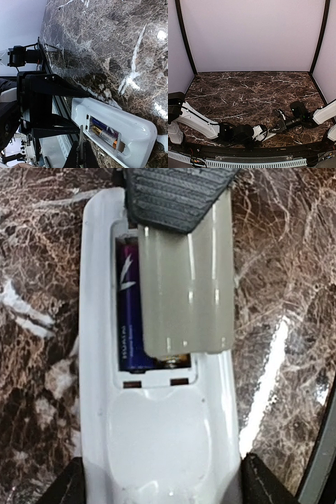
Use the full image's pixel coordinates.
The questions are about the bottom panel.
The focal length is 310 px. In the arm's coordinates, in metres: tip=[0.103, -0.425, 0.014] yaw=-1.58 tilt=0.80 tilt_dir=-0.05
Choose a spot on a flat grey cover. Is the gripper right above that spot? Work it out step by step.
Flat grey cover: at (184, 292)
Going straight down, the gripper lands at: (165, 471)
Gap right in the image ~ 0.005 m
Gap up in the image ~ 0.047 m
Image right, in the arm's axes = (cos(yaw), sin(yaw)) = (cos(-1.58), sin(-1.58)) = (-0.009, -1.000)
Image up, in the arm's axes = (-sin(yaw), cos(yaw)) = (1.000, -0.009)
Move = gap right * image right + gap up * image up = 0.005 * (-0.009, -1.000) + 0.047 * (1.000, -0.009) = (0.047, -0.005) m
Target = tip + move = (0.103, -0.425) + (0.047, -0.005) = (0.150, -0.430) m
Distance to move = sqrt(0.047**2 + (-0.005)**2) = 0.047 m
Lined up (within 0.02 m)? 0.047 >= 0.02, so no
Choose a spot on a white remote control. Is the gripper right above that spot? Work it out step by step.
White remote control: at (162, 450)
Going straight down, the gripper lands at: (165, 471)
Gap right in the image ~ -0.001 m
Gap up in the image ~ 0.009 m
Image right, in the arm's axes = (cos(yaw), sin(yaw)) = (cos(-1.58), sin(-1.58)) = (-0.009, -1.000)
Image up, in the arm's axes = (-sin(yaw), cos(yaw)) = (1.000, -0.009)
Move = gap right * image right + gap up * image up = -0.001 * (-0.009, -1.000) + 0.009 * (1.000, -0.009) = (0.009, 0.001) m
Target = tip + move = (0.103, -0.425) + (0.009, 0.001) = (0.112, -0.424) m
Distance to move = sqrt(0.009**2 + 0.001**2) = 0.009 m
Lined up (within 0.02 m)? 0.009 < 0.02, so yes
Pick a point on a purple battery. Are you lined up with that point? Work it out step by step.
Purple battery: at (131, 314)
Going straight down, the gripper lands at: (165, 471)
Gap right in the image ~ -0.010 m
Gap up in the image ~ 0.050 m
Image right, in the arm's axes = (cos(yaw), sin(yaw)) = (cos(-1.58), sin(-1.58)) = (-0.009, -1.000)
Image up, in the arm's axes = (-sin(yaw), cos(yaw)) = (1.000, -0.009)
Move = gap right * image right + gap up * image up = -0.010 * (-0.009, -1.000) + 0.050 * (1.000, -0.009) = (0.050, 0.010) m
Target = tip + move = (0.103, -0.425) + (0.050, 0.010) = (0.153, -0.415) m
Distance to move = sqrt(0.050**2 + 0.010**2) = 0.051 m
Lined up (within 0.02 m)? 0.051 >= 0.02, so no
